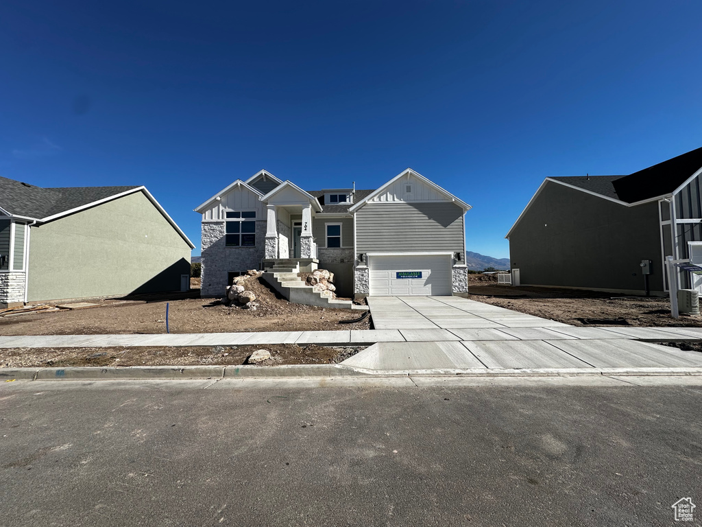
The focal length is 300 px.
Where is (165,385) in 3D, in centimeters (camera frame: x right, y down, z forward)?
(-309, 204, 496)

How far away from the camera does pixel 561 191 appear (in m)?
23.2

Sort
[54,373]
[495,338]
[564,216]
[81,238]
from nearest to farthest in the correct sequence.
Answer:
[54,373]
[495,338]
[81,238]
[564,216]

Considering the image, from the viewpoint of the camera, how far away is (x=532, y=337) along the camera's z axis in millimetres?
7277

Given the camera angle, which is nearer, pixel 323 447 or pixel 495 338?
pixel 323 447

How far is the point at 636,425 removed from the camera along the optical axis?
353 cm

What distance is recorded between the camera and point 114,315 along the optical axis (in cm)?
1149

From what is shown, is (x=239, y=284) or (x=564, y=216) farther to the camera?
(x=564, y=216)

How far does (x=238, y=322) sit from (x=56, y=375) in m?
4.75

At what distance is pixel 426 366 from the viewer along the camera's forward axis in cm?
557

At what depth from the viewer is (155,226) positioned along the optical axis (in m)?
23.8

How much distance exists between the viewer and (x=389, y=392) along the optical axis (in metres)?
4.55

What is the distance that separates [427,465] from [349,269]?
15.9m

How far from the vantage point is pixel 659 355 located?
19.6 ft

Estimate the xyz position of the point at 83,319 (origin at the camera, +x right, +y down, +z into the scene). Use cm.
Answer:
(-979, 205, 1091)

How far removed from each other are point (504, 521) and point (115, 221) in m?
25.1

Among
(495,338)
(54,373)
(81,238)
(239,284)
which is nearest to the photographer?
(54,373)

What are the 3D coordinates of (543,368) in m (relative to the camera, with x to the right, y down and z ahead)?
(3.52, 1.92, 5.44)

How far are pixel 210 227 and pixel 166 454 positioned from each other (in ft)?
56.8

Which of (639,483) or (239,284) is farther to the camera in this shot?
(239,284)

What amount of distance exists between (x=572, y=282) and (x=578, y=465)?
2426 cm

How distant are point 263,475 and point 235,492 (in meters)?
0.28

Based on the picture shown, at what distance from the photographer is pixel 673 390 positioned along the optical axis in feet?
14.9
